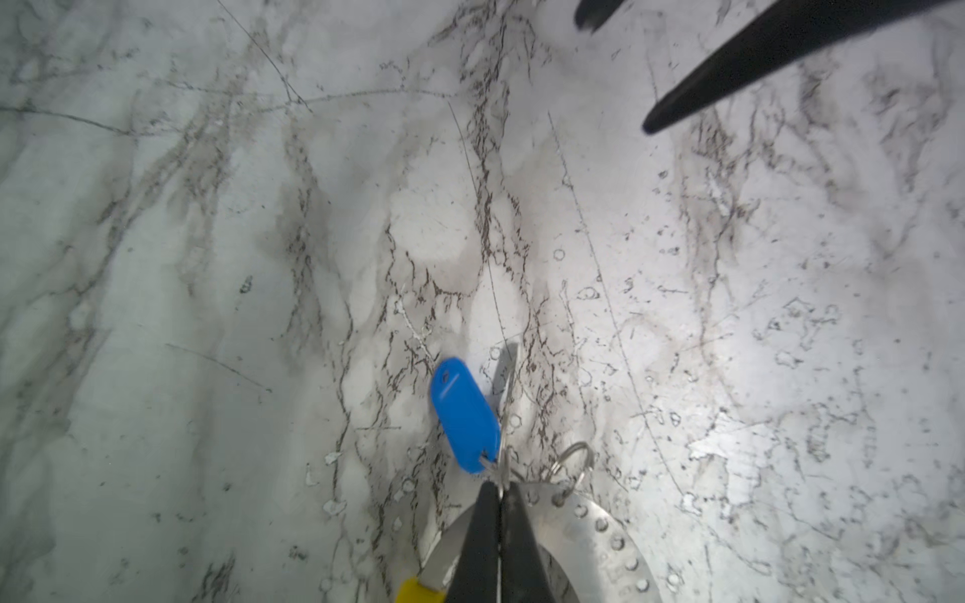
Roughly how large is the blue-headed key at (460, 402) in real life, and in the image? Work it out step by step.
Real size ≈ 4.1 cm
Edges: (442, 361), (484, 456)
Size in the image = √((484 - 442)² + (456 - 361)²) = 104 px
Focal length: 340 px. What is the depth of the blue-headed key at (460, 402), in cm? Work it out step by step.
Depth = focal length × real size / size in the image = 340 × 4.1 / 104 = 13.4 cm
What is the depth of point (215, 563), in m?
0.141
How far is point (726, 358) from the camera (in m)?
0.149
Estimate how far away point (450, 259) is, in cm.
16.5
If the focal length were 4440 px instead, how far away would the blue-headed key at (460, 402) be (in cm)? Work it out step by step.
Depth = focal length × real size / size in the image = 4440 × 4.1 / 104 = 175.0 cm
